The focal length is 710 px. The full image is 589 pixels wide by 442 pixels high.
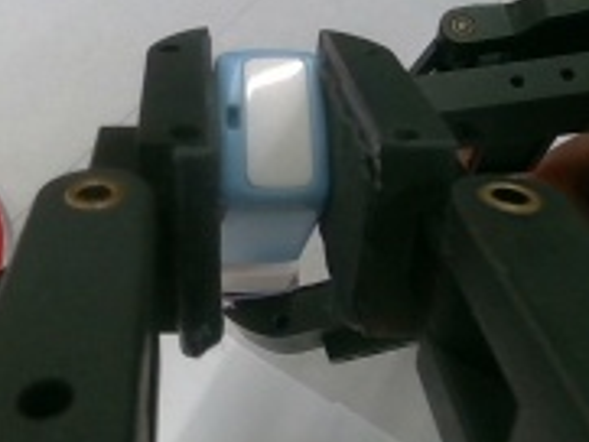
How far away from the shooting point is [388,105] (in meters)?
0.094

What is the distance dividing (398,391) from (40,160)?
13.5cm

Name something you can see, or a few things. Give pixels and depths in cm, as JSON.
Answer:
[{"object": "blue-and-white stamp", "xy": [271, 151], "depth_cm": 10.6}]

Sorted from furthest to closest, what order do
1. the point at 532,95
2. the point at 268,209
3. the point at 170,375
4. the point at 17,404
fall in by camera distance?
1. the point at 170,375
2. the point at 532,95
3. the point at 268,209
4. the point at 17,404

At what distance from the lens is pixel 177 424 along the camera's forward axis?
192mm

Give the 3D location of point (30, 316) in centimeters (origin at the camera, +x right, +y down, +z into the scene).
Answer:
(-2.3, 0.9, 6.1)

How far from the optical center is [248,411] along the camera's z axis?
200 millimetres

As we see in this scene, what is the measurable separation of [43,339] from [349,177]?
0.050m

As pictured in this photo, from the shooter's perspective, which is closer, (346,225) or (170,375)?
(346,225)

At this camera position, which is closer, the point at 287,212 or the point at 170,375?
the point at 287,212

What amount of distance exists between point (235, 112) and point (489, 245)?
4.8 cm

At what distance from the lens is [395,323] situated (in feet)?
0.330

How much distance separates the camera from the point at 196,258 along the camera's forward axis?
9.0 cm

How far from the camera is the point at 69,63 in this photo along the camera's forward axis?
10.21 inches

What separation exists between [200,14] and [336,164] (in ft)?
0.701

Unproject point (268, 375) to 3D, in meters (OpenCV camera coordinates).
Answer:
(-0.008, 0.044, 0.208)

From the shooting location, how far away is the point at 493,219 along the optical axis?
78mm

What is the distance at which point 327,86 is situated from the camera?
107 mm
